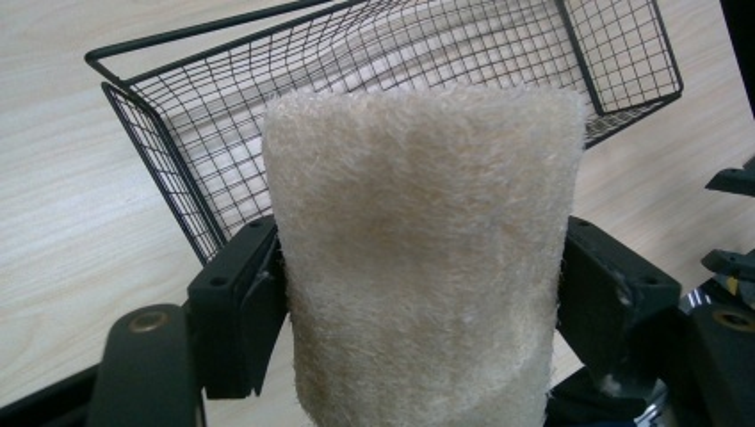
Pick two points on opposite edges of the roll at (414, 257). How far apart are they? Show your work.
True span ≈ 5.4 cm
Edge pixels: (285, 257), (560, 257)
Apparent span = 560 - 285 = 275 px
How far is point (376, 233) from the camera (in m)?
0.068
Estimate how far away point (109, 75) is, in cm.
17.9
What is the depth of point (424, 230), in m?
0.066
